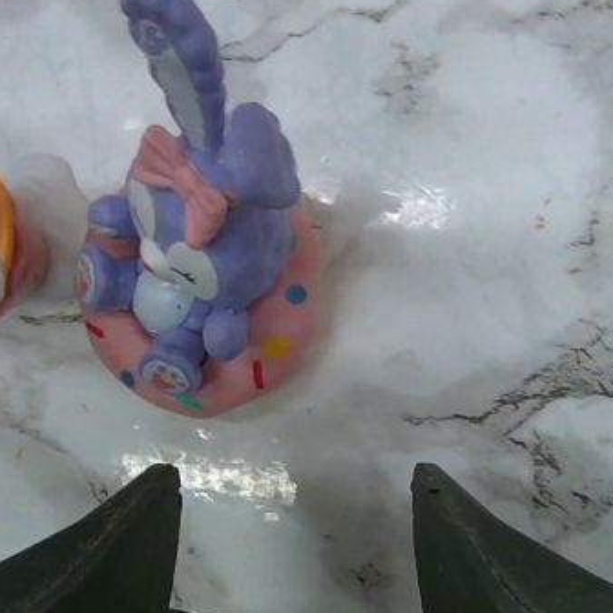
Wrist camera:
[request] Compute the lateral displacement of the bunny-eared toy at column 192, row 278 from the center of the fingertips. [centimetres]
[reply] Approximately 2.0cm left.
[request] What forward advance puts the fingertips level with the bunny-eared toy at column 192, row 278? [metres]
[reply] Approx. 0.029m.
